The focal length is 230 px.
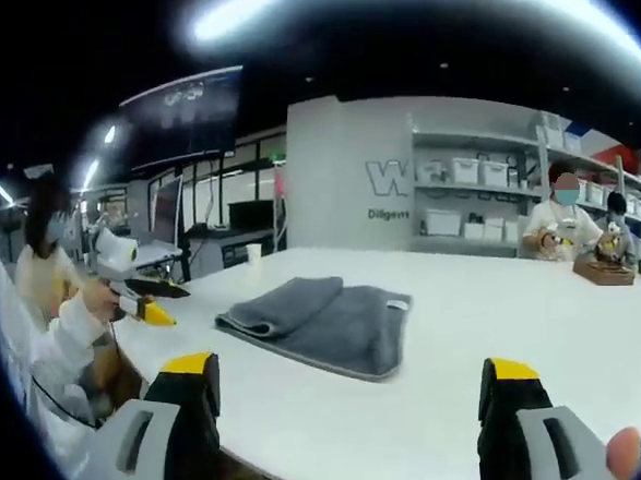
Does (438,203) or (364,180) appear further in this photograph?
(364,180)

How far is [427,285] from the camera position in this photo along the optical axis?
2.159ft

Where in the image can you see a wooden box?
(603, 268)

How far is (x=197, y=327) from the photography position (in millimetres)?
429

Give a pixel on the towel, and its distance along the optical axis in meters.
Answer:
(327,315), 0.478 meters

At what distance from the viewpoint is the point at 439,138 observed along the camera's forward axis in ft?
6.777

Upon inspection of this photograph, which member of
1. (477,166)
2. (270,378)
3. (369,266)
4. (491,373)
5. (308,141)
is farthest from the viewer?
(308,141)

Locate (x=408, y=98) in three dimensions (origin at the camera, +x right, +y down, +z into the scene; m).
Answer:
(1.119, -1.924, 2.507)

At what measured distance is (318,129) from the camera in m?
2.952

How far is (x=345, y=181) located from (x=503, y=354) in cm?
289.3

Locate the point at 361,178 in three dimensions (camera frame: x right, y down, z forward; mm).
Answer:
(529, -810, 2909)

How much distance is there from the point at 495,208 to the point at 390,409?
2.970m

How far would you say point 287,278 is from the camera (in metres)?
0.785

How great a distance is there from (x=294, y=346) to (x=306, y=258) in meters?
0.781

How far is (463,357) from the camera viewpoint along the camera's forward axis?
0.940ft

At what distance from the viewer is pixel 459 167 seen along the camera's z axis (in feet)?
6.056

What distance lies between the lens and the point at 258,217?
3682mm

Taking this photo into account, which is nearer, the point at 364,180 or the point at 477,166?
the point at 477,166

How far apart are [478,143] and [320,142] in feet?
6.646
